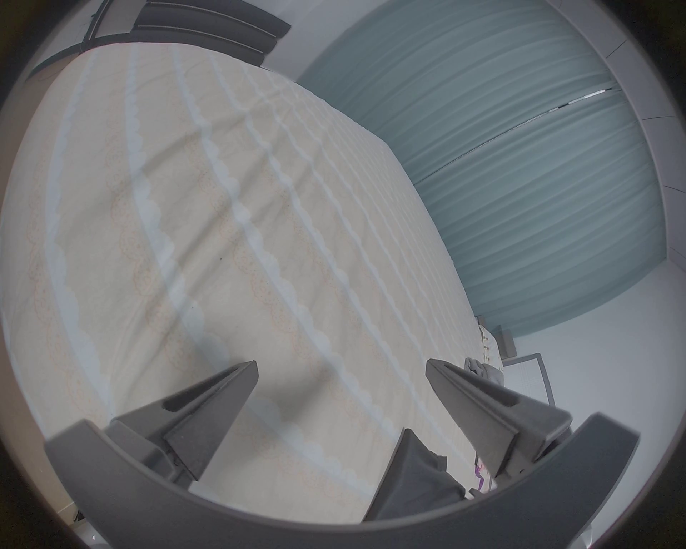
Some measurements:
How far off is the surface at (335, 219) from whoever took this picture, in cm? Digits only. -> 25.6
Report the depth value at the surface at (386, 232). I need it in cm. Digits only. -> 38.1
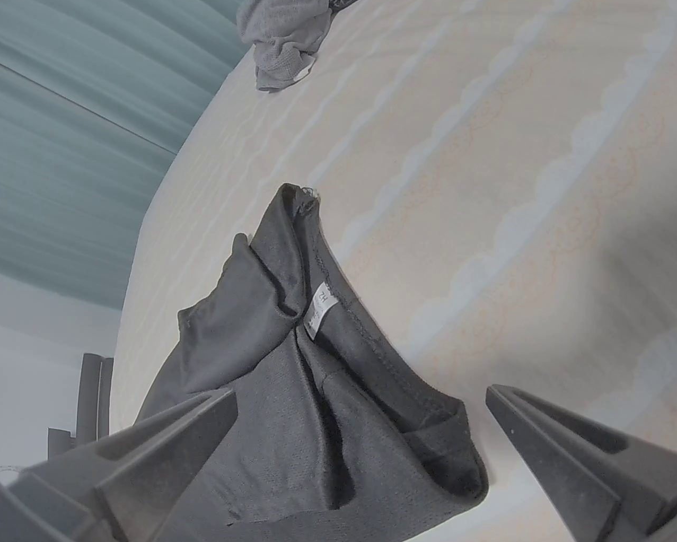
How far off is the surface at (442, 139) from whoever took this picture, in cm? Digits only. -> 14.2
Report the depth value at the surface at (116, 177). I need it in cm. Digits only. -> 137.2
